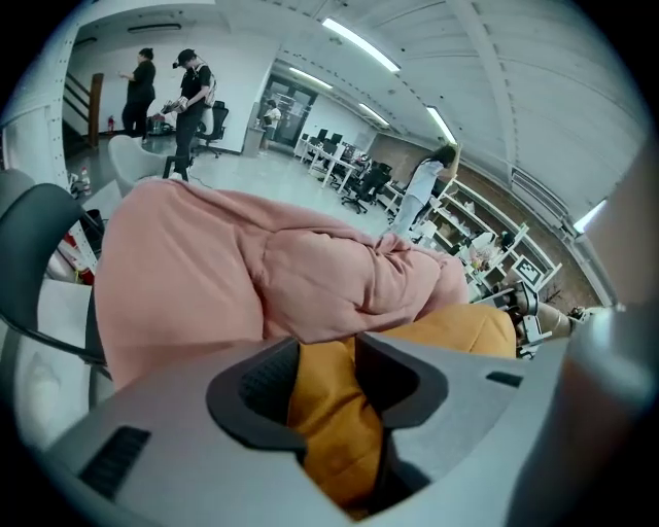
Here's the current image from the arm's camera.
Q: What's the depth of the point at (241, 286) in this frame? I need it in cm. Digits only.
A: 12.4
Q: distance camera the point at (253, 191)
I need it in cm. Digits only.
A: 204.5
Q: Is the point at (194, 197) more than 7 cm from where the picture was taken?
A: Yep
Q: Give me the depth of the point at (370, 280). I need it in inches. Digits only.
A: 7.4
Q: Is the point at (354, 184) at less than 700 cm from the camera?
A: Yep
